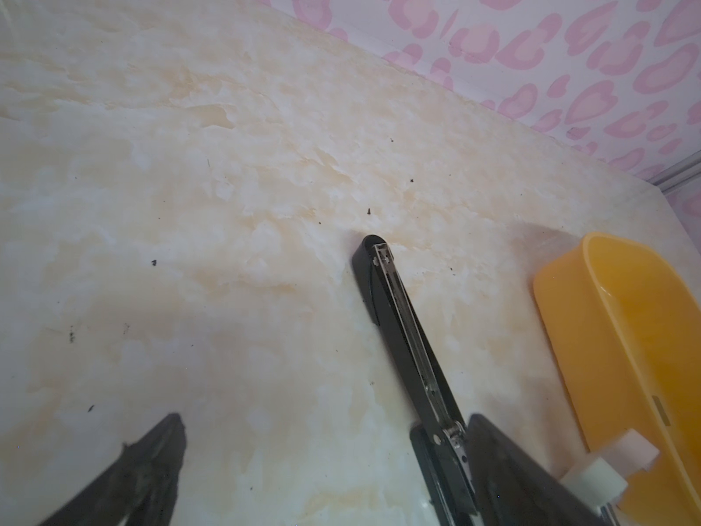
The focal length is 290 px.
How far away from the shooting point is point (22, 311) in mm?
148

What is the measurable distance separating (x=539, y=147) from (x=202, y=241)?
553mm

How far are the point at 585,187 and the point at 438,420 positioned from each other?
0.509m

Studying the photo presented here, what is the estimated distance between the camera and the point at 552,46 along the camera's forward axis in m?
0.476

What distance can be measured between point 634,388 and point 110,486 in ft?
1.119

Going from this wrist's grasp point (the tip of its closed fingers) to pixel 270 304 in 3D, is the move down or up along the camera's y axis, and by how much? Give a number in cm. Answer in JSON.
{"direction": "up", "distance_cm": 2.2}

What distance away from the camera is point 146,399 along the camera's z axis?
15.8cm

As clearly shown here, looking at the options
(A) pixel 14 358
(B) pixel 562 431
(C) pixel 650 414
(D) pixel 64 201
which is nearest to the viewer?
(A) pixel 14 358

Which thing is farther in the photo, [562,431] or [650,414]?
[562,431]

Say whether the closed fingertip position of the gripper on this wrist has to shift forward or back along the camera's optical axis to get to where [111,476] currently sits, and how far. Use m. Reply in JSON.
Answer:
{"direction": "back", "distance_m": 0.030}

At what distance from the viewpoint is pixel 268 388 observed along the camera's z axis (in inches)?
7.43

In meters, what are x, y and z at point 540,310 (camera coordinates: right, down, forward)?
(0.200, 0.047, 0.336)

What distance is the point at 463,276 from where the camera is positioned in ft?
1.026

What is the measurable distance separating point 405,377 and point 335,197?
0.161 meters

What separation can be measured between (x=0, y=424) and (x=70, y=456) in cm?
3.6

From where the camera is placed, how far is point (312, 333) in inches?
8.57

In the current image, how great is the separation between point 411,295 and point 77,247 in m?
0.253

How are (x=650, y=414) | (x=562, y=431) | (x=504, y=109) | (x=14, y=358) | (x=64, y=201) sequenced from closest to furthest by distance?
(x=14, y=358) → (x=64, y=201) → (x=650, y=414) → (x=562, y=431) → (x=504, y=109)

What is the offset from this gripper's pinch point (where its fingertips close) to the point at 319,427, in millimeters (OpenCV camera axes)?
(-11, 50, 100)

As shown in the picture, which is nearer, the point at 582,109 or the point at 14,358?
the point at 14,358

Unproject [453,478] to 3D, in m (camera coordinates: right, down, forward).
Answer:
(0.065, 0.129, 0.196)

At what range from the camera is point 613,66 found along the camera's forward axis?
1.665 ft

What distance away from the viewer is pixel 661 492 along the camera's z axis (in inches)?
9.16

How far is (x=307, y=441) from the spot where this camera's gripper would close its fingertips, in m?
0.110

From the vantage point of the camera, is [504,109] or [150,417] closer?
[150,417]

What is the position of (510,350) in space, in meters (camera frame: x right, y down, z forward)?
(0.151, 0.078, 0.298)

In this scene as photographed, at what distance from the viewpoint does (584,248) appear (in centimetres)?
30.1
